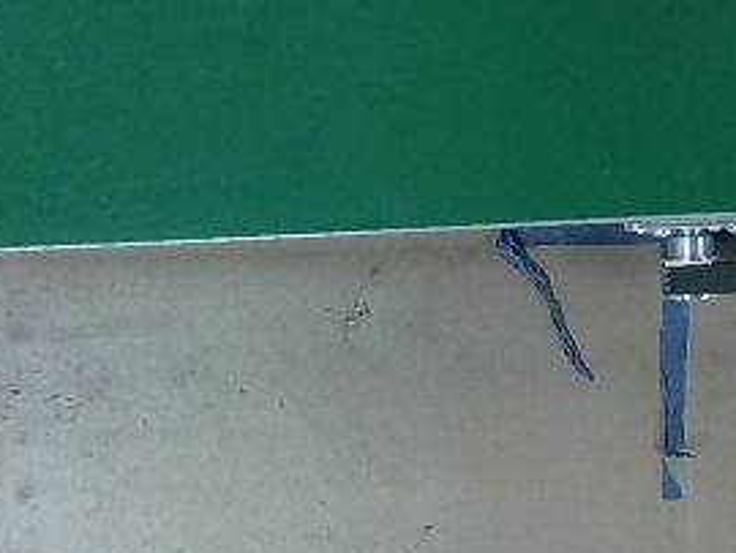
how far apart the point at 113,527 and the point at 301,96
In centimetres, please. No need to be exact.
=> About 19 cm.
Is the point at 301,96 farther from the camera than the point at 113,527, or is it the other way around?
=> The point at 113,527.
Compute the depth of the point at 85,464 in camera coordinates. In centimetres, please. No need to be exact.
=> About 49 cm.
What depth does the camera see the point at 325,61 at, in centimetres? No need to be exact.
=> About 40 cm.
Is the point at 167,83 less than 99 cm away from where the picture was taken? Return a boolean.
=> True
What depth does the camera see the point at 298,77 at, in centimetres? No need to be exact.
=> About 40 cm.
